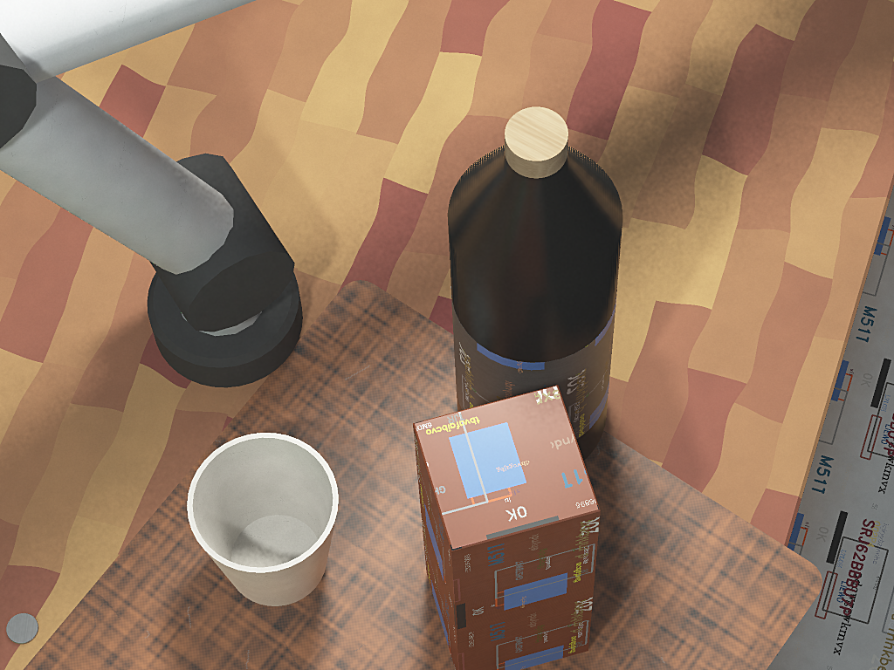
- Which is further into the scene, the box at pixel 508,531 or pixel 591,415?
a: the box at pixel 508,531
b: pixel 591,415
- b: pixel 591,415
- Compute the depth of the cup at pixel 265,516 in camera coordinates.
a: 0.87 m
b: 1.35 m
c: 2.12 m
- b: 1.35 m
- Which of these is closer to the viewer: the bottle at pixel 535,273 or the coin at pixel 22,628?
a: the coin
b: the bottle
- b: the bottle
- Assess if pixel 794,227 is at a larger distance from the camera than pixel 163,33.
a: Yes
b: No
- a: Yes
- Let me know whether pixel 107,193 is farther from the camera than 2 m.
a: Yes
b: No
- b: No
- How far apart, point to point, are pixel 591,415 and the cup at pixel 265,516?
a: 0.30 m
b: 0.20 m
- b: 0.20 m
